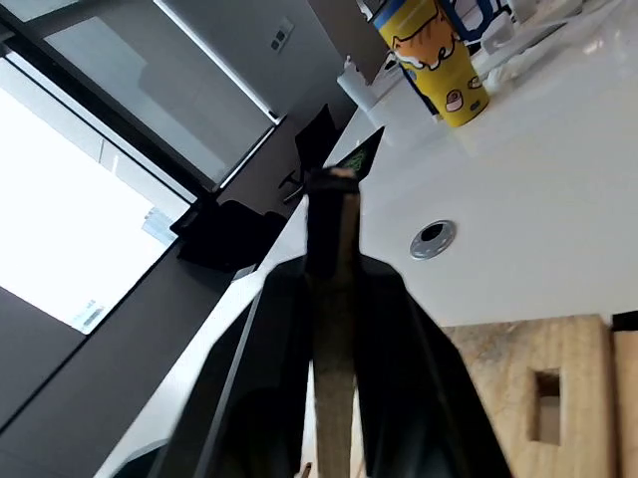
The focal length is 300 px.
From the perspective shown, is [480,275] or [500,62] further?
[500,62]

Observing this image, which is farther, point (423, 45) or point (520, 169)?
point (423, 45)

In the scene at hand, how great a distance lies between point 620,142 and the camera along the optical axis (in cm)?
25.4

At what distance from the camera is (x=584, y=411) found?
14.2cm

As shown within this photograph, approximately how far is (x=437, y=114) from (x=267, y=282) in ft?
1.893

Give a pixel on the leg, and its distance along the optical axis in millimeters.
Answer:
[333, 300], 79 millimeters

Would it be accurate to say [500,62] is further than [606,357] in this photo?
Yes

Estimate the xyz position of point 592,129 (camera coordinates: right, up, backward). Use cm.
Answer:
(25.6, 11.9, -28.8)

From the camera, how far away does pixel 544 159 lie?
0.311 m

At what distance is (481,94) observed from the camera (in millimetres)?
482

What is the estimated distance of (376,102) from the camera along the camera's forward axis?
121.6 centimetres

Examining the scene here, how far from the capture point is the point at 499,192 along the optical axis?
0.328 metres

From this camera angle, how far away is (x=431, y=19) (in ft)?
1.392

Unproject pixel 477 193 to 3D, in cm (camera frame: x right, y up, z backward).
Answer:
(17.8, 7.0, -35.7)

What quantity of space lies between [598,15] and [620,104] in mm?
253

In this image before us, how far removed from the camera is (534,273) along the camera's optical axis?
0.773 feet

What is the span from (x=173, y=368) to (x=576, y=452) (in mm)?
792

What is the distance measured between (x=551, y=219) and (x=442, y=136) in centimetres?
33.8
